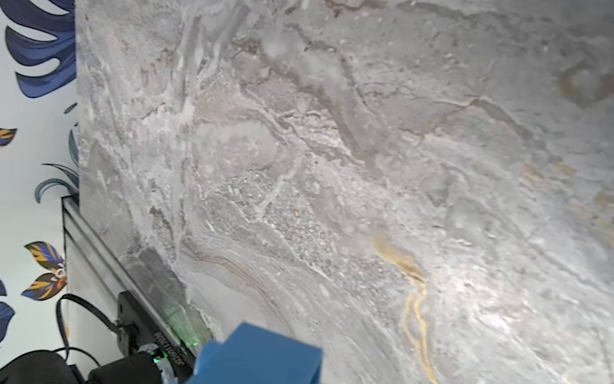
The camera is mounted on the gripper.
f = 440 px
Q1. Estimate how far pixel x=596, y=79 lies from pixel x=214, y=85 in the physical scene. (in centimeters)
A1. Around 19.7 centimeters.

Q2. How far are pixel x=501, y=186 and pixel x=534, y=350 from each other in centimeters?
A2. Around 5.5 centimeters.

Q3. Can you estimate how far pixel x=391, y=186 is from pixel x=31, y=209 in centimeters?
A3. Around 50.0 centimeters.

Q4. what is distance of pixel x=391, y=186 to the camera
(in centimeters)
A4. Around 20.1 centimeters.

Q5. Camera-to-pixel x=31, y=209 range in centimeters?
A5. Around 51.2 centimeters.

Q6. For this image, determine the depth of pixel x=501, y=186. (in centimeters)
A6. Around 17.1 centimeters.

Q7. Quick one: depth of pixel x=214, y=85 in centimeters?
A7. Around 28.0 centimeters.

